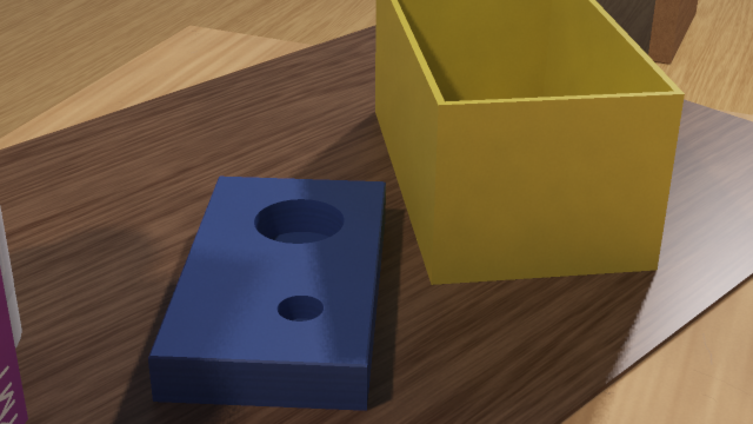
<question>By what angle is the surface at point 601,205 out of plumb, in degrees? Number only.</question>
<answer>0</answer>
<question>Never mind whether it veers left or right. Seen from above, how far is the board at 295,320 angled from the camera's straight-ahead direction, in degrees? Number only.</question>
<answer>3</answer>
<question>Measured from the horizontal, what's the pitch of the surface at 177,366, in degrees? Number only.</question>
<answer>90</answer>
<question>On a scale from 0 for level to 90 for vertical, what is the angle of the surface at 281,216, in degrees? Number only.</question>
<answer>90</answer>
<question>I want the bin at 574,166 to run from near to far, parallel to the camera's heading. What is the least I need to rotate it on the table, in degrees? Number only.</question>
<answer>8</answer>
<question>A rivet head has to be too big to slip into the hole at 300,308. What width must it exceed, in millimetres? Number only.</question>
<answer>12</answer>
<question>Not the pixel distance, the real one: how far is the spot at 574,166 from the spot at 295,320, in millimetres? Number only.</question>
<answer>91</answer>
